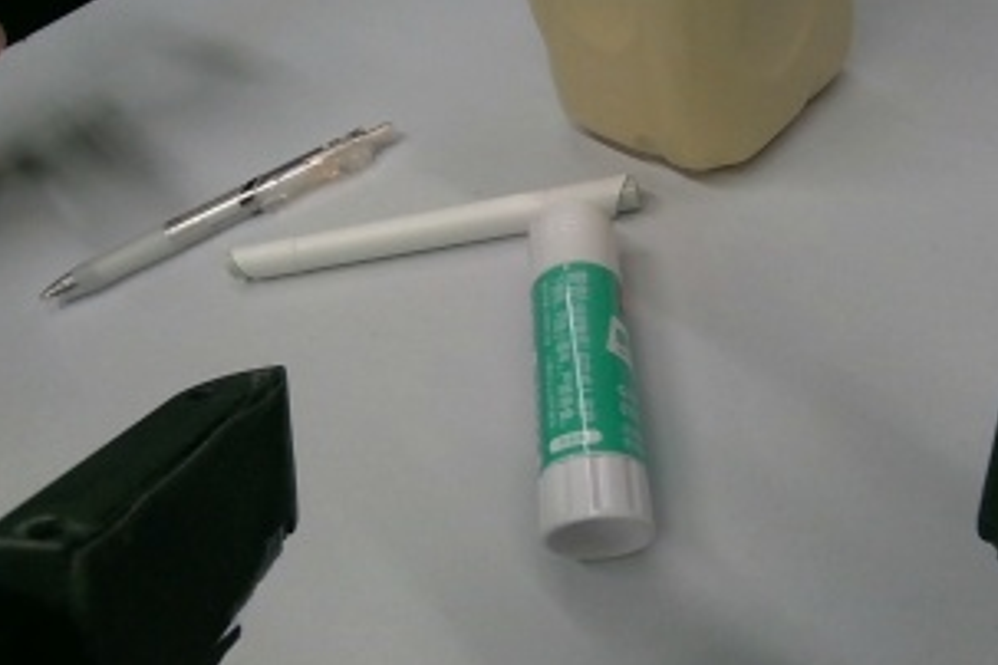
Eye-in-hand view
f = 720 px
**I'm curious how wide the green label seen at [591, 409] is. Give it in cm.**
2.2

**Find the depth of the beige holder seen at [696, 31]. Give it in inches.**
7.2

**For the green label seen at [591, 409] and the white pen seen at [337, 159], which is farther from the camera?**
white pen

